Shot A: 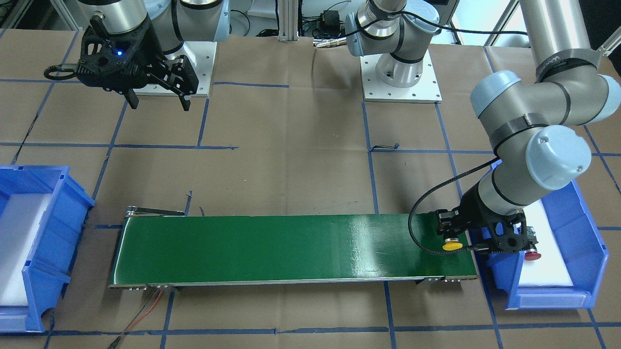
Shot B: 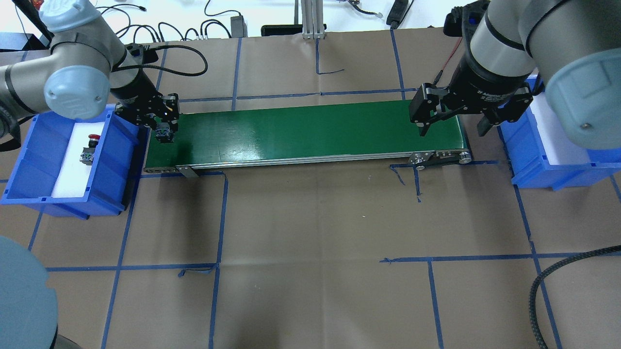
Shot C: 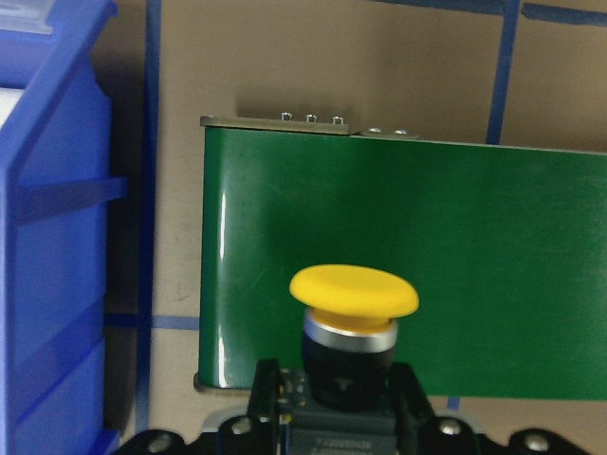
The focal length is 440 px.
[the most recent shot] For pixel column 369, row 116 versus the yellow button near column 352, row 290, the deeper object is pixel column 369, row 116.
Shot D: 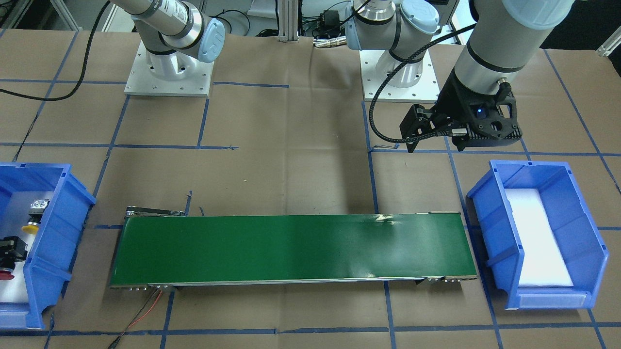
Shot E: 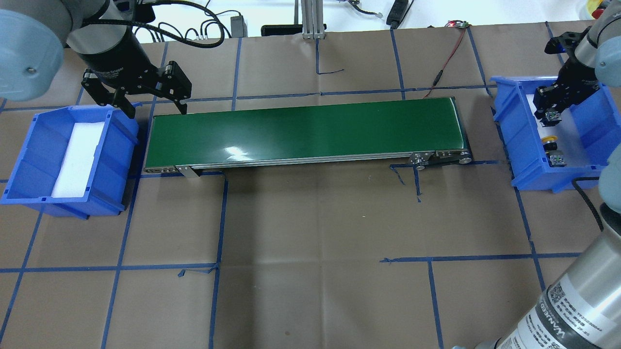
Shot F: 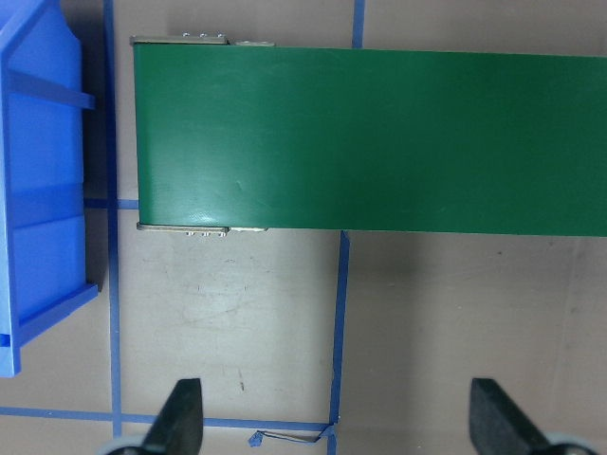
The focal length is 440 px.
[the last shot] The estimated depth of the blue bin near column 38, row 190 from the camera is 36.6 cm.
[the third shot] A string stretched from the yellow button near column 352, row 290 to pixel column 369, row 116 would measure 20.0 cm.
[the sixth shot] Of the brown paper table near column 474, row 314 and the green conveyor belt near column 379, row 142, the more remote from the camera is the brown paper table.
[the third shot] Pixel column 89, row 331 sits 29.4 cm from the camera.
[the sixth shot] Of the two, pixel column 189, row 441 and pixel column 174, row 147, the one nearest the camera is pixel column 189, row 441.
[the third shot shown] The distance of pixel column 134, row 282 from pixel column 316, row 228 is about 15.4 cm.
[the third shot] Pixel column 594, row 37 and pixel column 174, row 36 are 29.0 cm apart.
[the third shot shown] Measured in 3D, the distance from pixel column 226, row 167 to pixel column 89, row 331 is 15.3 cm.
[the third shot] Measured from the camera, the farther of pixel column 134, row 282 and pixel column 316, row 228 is pixel column 134, row 282.
